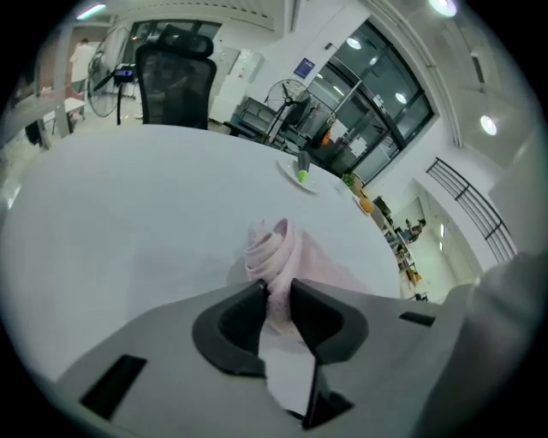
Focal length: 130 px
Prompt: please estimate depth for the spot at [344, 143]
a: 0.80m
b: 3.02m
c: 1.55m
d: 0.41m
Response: b

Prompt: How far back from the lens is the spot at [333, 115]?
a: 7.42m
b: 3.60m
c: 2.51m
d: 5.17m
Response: c

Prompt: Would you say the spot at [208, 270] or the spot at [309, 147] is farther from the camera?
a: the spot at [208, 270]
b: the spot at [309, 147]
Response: b

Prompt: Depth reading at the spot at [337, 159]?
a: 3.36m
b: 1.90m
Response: a

